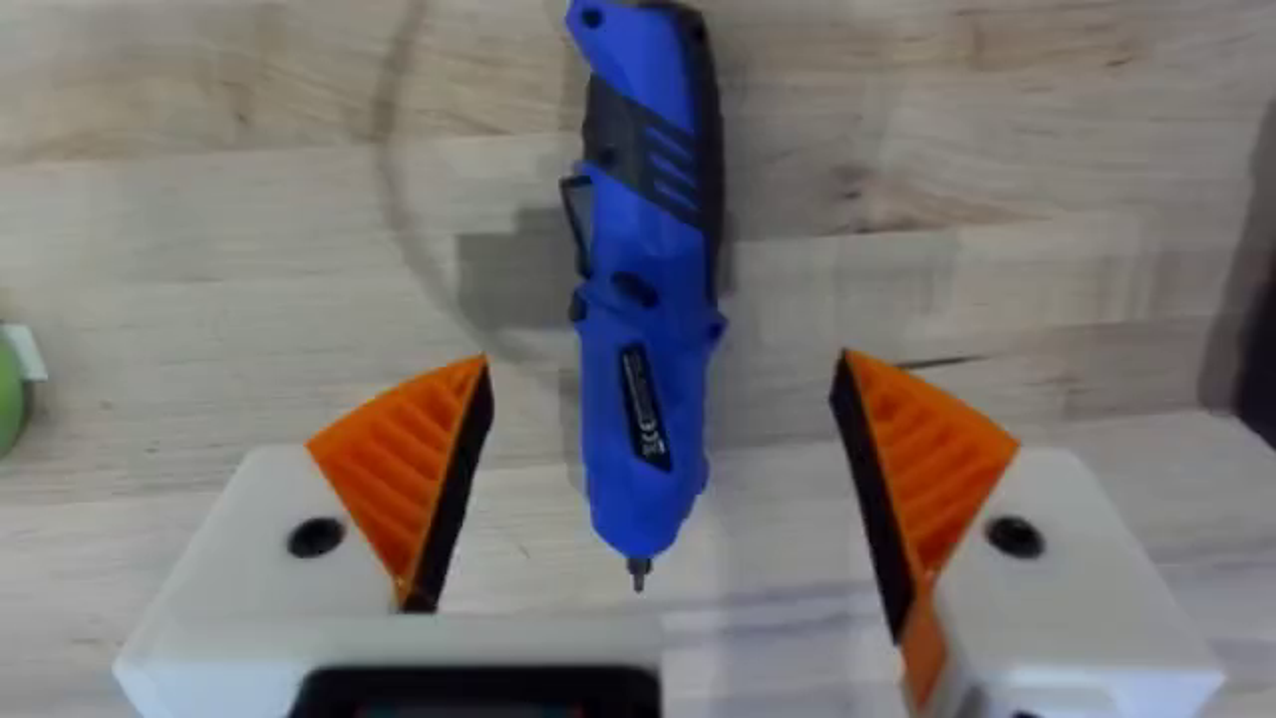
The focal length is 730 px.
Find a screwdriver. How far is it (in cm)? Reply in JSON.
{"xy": [642, 318], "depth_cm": 24.5}
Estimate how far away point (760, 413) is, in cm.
30.8
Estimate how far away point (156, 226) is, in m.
0.263
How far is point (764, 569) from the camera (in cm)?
34.0
